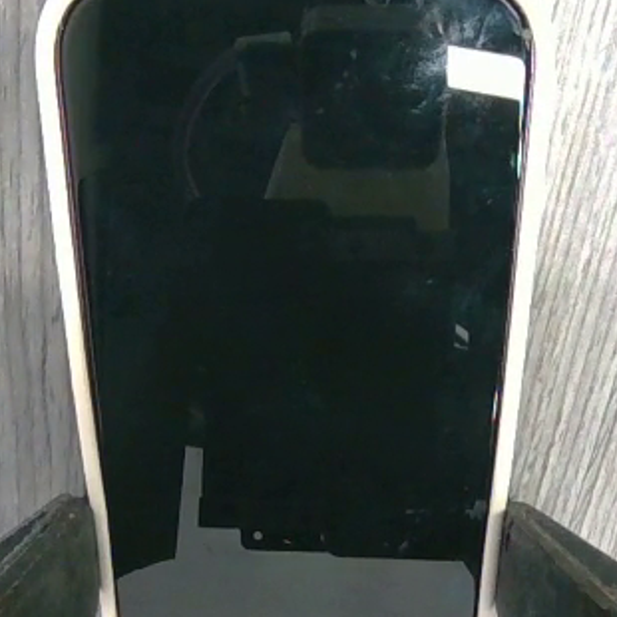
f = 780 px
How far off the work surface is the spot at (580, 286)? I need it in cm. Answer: 0.0
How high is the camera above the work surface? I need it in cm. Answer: 13.4
